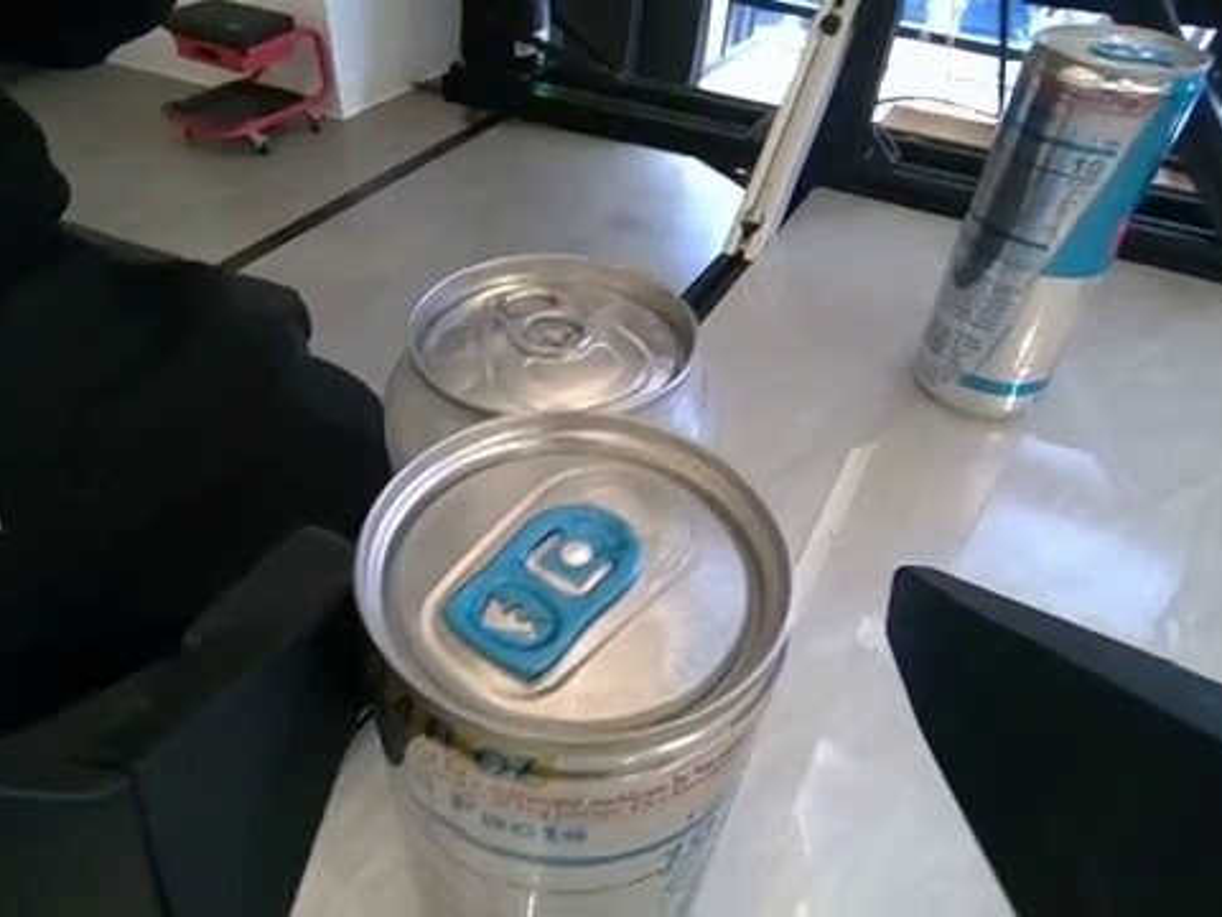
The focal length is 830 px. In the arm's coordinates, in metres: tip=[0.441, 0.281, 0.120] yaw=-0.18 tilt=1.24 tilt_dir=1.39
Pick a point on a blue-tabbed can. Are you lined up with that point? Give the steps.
Blue-tabbed can: pixel (574, 668)
Where the gripper would land if it went straight down: (639, 601)
Gap right in the image ≈ -0.009 m
Gap up in the image ≈ -0.021 m
Image right, in the arm's axes = (cos(yaw), sin(yaw)) = (cos(-0.18), sin(-0.18)) = (0.984, -0.179)
Image up, in the arm's axes = (-sin(yaw), cos(yaw)) = (0.179, 0.984)
Move = gap right * image right + gap up * image up = -0.009 * (0.984, -0.179) + (-0.021) * (0.179, 0.984) = (-0.013, -0.019) m
Target = tip + move = (0.441, 0.281) + (-0.013, -0.019) = (0.428, 0.262) m
Length of the move = sqrt((-0.013)^2 + (-0.019)^2) = 0.023 m
Lined up (within 0.02 m)? 0.023 >= 0.02, so no
